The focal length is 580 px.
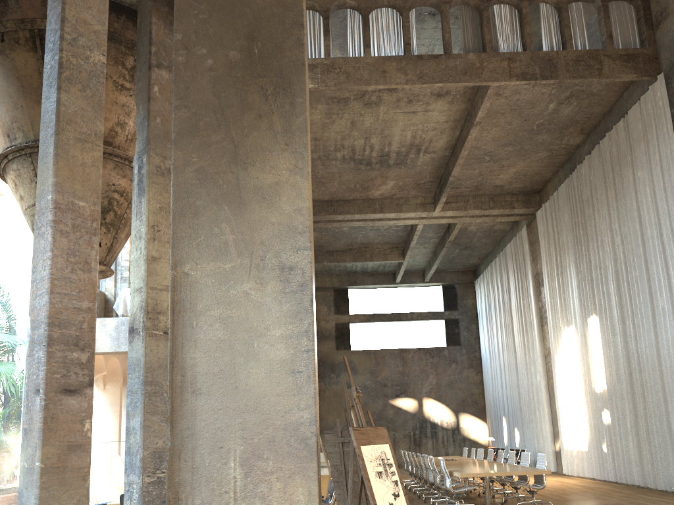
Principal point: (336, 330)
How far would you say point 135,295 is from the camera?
564 cm

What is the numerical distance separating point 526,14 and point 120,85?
9781 millimetres

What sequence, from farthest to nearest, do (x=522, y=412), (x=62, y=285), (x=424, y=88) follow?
1. (x=522, y=412)
2. (x=424, y=88)
3. (x=62, y=285)

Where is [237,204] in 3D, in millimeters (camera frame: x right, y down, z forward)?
(-783, -994, 4542)

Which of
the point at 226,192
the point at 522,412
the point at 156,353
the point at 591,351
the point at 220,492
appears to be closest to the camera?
the point at 220,492

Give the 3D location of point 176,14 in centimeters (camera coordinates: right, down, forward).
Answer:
(-134, -266, 485)

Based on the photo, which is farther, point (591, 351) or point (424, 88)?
point (591, 351)

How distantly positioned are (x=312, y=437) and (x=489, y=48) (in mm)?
11279

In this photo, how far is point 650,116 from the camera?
12565 millimetres

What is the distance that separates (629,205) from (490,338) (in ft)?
41.3

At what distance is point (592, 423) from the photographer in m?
16.0

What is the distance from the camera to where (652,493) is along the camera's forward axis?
12.6 m

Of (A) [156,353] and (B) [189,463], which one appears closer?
(B) [189,463]

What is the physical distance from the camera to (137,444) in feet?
17.4

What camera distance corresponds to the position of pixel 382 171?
1761 centimetres

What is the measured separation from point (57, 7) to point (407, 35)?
32.9 ft

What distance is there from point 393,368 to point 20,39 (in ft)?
76.0

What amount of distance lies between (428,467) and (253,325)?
8890mm

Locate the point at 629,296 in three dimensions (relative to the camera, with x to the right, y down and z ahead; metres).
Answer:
(6.92, -0.80, 13.68)

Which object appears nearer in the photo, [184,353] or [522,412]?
[184,353]

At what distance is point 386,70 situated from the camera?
1237 cm

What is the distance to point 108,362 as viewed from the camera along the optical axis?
13.5 metres

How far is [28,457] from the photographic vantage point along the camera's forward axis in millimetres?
3532
